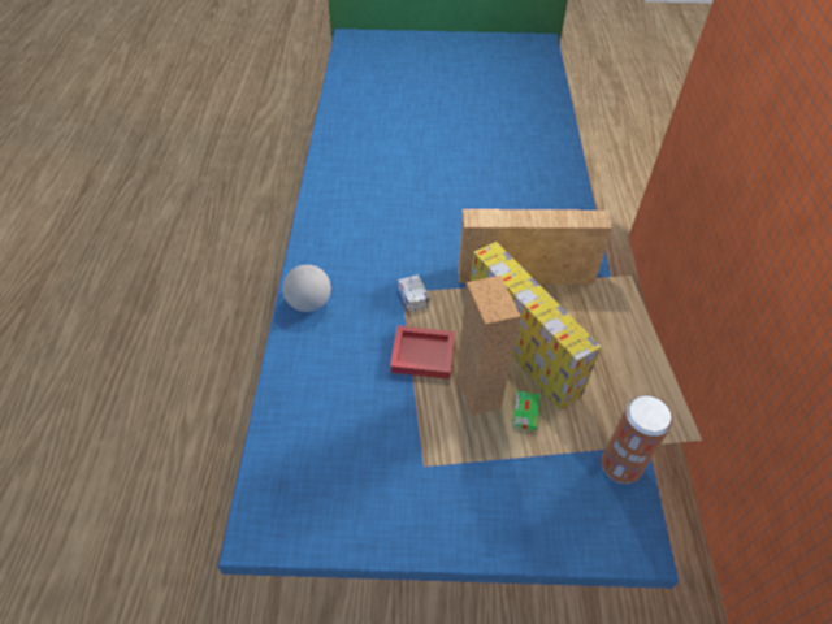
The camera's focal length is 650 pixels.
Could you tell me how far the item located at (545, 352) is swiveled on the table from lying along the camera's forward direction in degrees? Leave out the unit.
33
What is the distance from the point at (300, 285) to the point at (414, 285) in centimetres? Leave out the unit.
17.7
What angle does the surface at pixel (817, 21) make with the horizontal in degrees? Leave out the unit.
90
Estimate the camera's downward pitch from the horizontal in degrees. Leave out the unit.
50
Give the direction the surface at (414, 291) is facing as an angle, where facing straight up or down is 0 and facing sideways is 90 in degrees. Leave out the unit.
1
